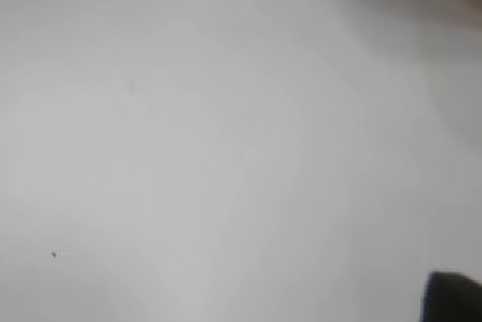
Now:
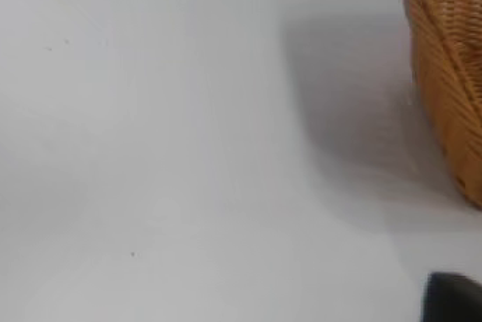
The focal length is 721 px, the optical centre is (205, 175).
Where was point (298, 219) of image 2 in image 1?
[322, 42]
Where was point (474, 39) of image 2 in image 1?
out of view
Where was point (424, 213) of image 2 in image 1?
[467, 36]
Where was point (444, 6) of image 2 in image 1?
out of view
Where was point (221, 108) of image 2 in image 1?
out of view
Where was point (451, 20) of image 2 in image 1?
out of view
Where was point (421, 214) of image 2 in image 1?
[463, 38]
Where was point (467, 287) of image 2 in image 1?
on the gripper
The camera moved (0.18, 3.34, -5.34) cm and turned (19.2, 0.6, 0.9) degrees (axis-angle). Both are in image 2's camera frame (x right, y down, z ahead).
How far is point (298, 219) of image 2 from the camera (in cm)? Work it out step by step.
In image 1: (322, 42)
Lens distortion: small
Corrected for the turn = (322, 42) rotated by (-19.2, -0.6, -0.9) degrees = (313, 284)
Disparity in y = 284 - 219 = 65 px
Pixels from centre = 284 - 175 = 109 px
Depth = (focal length * move down - pixels from centre * move ahead) / disparity = (721 * 3.34 - 109 * (-5.34)) / 65 = (2408.14 - (-582.06)) / 65 = 2990.2 / 65 = 46.0 cm
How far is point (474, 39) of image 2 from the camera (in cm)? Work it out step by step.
In image 1: out of view, so can't triangulate
Depth: about 53.0 cm
